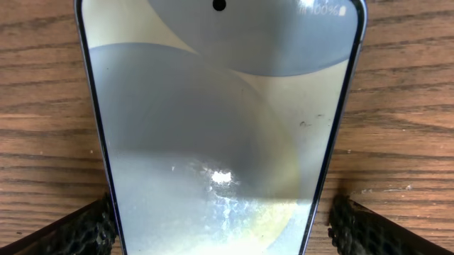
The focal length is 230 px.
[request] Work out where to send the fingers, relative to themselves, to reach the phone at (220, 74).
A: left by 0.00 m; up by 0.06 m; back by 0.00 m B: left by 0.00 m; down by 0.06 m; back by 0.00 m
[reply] A: left by 0.00 m; up by 0.06 m; back by 0.00 m
